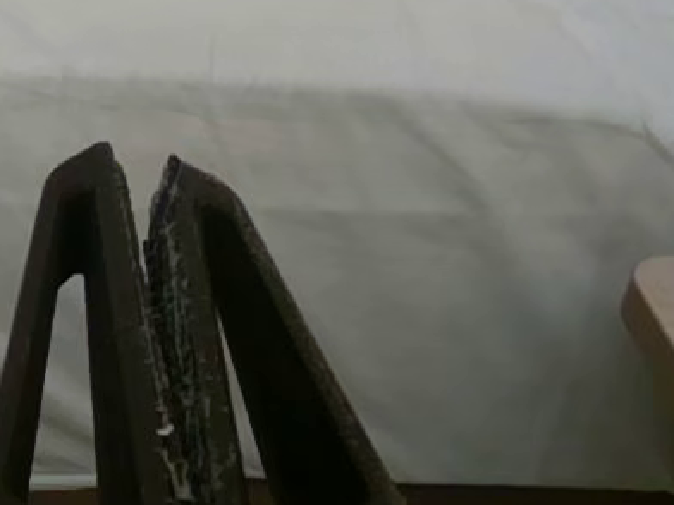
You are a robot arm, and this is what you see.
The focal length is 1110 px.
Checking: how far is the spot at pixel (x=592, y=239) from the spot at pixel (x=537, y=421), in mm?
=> I get 115 mm.
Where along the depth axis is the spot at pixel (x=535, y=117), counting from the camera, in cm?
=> Close to 51.5 cm.
